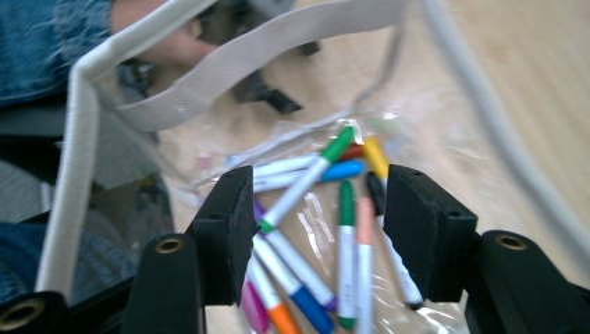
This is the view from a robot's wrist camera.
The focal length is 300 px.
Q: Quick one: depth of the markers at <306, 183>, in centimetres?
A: ~29.9 centimetres
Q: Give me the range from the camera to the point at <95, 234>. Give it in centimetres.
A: ~36.0 centimetres
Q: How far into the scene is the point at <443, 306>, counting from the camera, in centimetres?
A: ~27.7 centimetres
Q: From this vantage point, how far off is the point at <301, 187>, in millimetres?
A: ~298 millimetres
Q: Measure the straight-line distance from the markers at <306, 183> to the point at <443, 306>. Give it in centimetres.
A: ~17.0 centimetres
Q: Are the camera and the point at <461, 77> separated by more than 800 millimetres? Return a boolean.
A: false
